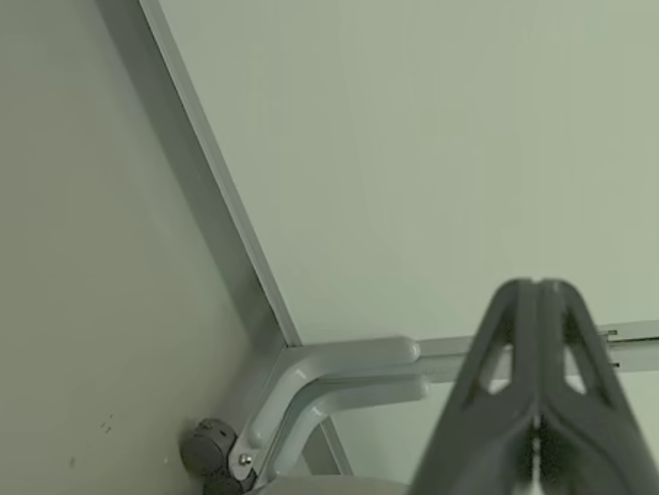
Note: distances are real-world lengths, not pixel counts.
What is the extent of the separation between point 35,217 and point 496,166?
447 mm

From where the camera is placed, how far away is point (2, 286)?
0.682 m

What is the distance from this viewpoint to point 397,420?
1.022m

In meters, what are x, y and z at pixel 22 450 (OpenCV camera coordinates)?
(-0.256, 0.175, 0.681)

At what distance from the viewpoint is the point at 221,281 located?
0.982 m

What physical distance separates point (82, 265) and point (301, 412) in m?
0.359

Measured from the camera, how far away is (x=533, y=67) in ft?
2.295

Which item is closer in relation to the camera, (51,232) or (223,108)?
(51,232)

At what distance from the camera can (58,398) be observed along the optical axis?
2.371 feet

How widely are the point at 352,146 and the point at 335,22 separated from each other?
0.444 ft

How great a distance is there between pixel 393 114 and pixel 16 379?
1.404 ft

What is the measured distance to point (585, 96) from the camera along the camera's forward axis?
27.51 inches

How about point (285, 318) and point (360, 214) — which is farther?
point (285, 318)

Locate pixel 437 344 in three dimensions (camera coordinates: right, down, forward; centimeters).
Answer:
(14.1, 12.8, 93.5)

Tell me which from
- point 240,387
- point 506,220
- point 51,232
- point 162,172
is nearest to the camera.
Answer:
point 51,232

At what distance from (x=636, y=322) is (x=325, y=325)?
404 mm

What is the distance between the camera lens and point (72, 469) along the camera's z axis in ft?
2.378

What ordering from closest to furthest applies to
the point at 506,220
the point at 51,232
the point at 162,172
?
the point at 51,232 < the point at 506,220 < the point at 162,172

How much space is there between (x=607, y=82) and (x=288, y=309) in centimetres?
50.0

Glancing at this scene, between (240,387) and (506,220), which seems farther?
(240,387)

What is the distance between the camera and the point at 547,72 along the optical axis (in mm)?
698

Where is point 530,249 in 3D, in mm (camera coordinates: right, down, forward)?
(234, 2, 815)

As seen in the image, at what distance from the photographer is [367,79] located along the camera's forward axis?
0.762 metres
